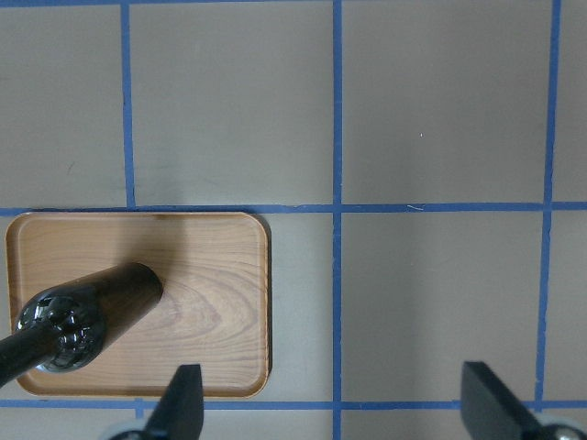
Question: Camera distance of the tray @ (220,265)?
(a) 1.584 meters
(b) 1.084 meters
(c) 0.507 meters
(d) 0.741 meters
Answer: c

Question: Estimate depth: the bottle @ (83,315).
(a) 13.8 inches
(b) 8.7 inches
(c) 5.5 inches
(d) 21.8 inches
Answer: a

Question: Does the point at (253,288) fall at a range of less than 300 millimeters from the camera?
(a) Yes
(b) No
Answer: b

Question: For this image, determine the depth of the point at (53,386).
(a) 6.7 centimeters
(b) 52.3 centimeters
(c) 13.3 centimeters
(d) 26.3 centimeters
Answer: b

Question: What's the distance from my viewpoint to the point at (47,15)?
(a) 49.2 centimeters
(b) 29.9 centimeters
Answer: a

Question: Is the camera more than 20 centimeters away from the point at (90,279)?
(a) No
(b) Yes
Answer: b

